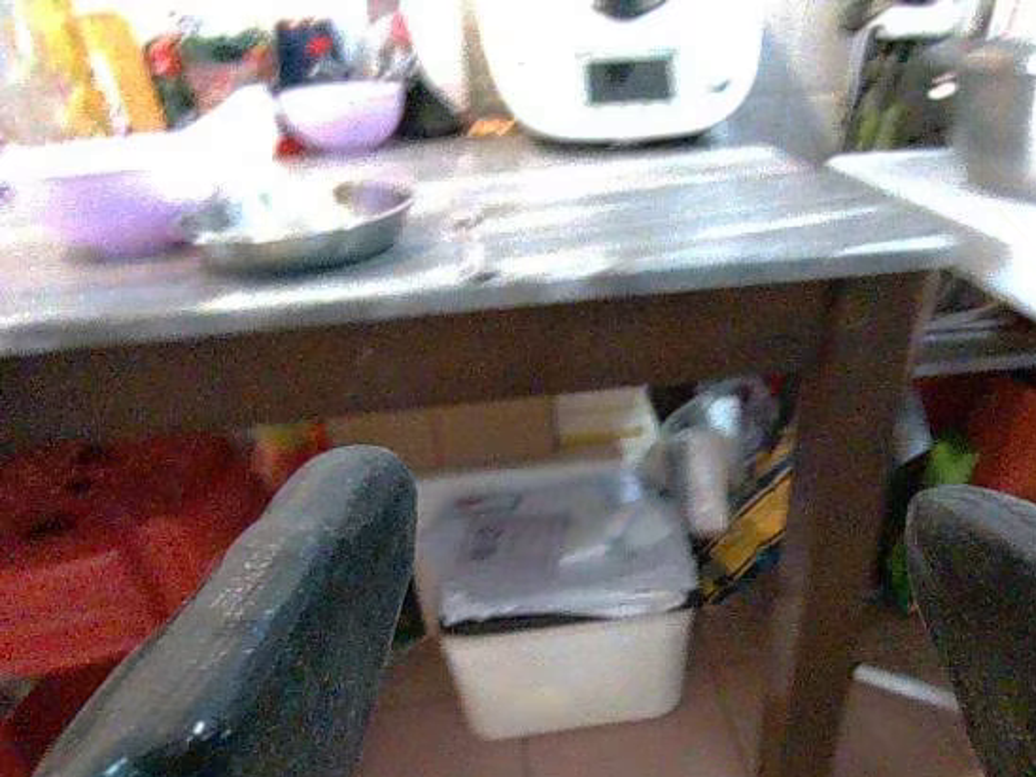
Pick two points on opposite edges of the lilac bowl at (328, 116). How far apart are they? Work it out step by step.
Real span ≈ 13.2 cm
Edges: (280, 116), (401, 116)
Span in the image = 401 - 280 = 121 px
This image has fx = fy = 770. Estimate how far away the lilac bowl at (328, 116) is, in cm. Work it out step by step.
Distance = focal length * real span / span in the image = 770 * 13.2 / 121 = 84.0 cm
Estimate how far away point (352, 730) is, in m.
0.080
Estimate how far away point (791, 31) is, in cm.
106.3
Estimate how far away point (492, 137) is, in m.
0.926
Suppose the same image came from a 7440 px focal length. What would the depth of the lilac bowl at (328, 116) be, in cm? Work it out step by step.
Distance = focal length * real span / span in the image = 7440 * 13.2 / 121 = 811.6 cm
